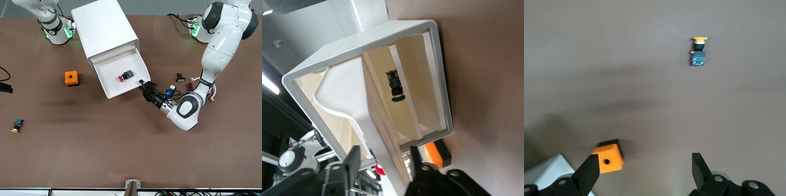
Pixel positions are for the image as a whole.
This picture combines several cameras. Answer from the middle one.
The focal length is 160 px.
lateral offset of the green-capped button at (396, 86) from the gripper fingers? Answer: 15mm to the right
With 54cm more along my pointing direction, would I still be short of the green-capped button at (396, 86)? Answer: no
